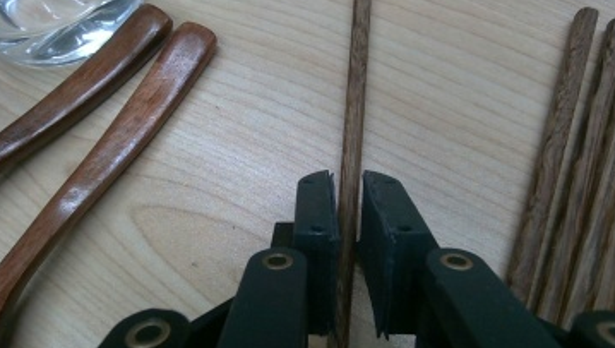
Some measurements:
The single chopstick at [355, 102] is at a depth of 12.9 centimetres.
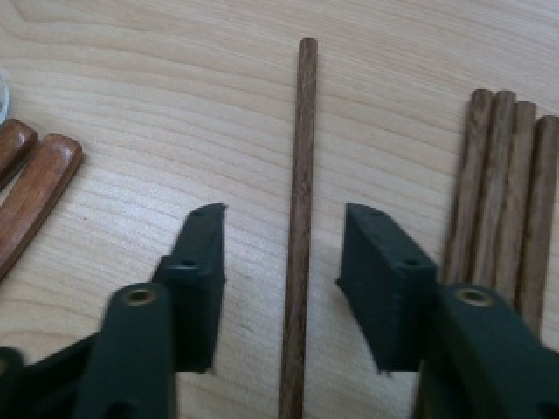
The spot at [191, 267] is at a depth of 7.1 centimetres.
